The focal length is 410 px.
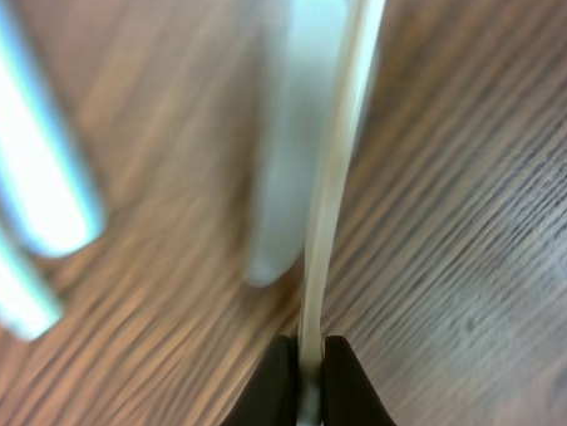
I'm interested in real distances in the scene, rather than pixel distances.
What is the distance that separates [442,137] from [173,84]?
69mm

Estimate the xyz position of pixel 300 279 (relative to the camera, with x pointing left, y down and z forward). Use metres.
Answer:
(-0.005, 0.020, 0.120)

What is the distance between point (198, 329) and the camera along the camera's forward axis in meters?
0.133

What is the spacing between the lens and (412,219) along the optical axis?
0.107 meters

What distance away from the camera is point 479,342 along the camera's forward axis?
117 mm

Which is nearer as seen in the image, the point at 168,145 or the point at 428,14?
the point at 428,14

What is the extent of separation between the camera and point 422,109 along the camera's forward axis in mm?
97

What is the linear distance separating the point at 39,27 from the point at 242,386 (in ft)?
0.398

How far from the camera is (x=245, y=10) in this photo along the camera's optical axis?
97 mm

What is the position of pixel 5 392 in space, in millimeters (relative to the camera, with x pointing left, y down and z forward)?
(105, 68, 160)

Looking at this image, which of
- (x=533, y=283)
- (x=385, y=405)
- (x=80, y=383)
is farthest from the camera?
(x=80, y=383)

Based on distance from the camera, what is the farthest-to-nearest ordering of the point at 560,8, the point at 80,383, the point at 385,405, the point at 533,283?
1. the point at 80,383
2. the point at 385,405
3. the point at 533,283
4. the point at 560,8

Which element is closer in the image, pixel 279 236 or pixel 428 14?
pixel 428 14

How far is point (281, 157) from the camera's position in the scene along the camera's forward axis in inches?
4.24

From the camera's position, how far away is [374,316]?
120 mm

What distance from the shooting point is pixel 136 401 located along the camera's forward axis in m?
0.150

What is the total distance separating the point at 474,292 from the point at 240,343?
7.4cm

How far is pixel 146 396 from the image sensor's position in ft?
0.487

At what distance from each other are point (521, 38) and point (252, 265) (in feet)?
0.294

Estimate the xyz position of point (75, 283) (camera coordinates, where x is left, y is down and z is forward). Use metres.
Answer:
(0.067, 0.023, 0.135)

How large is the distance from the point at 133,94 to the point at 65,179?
0.033 metres

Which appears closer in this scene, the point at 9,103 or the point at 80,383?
the point at 9,103

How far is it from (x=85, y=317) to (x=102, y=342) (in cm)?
1.1
